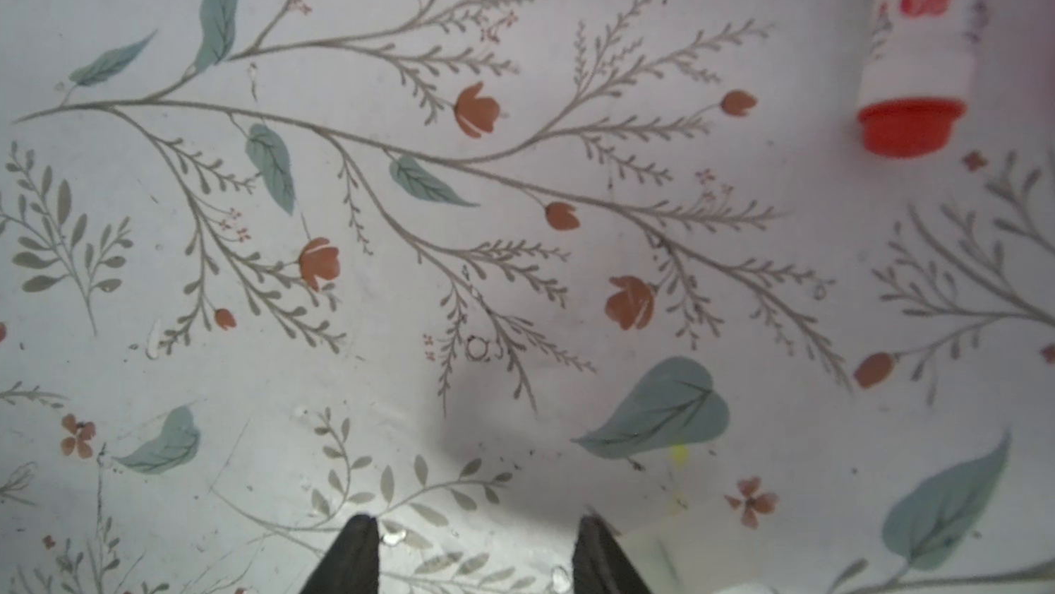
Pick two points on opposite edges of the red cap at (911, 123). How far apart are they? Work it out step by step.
Actual size ~ 1.1 cm
Edges: (911, 99), (911, 157)
Apparent size = 157 - 99 = 58 px
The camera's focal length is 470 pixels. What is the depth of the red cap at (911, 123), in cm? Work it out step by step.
Depth = focal length * actual size / apparent size = 470 * 1.1 / 58 = 8.9 cm
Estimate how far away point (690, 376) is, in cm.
10.8
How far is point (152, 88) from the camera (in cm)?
12.8
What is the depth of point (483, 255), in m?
0.12
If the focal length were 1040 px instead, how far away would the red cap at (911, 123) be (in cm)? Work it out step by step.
Depth = focal length * actual size / apparent size = 1040 * 1.1 / 58 = 19.7 cm
